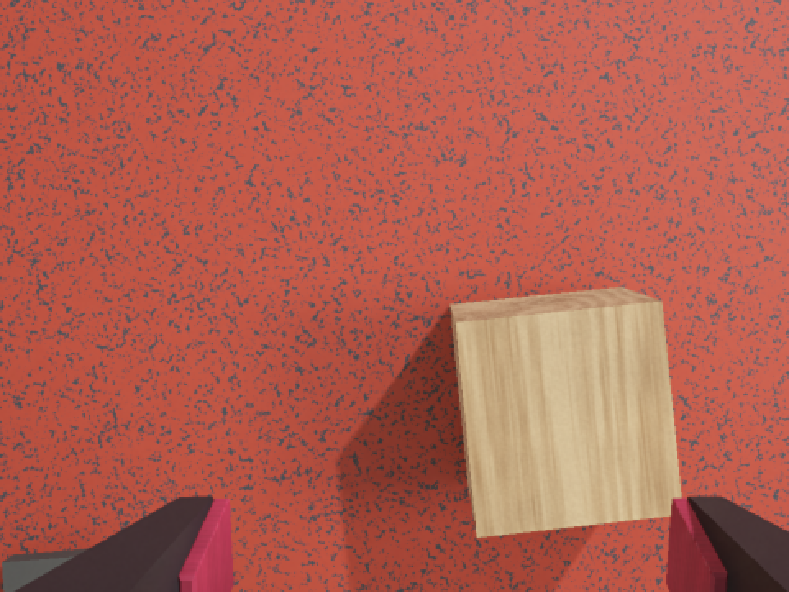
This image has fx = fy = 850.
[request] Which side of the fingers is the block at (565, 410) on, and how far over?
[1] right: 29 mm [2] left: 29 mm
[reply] 1
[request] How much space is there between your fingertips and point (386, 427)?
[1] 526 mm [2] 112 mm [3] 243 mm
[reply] 2
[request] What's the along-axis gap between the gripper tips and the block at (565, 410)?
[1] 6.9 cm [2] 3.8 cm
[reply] 1
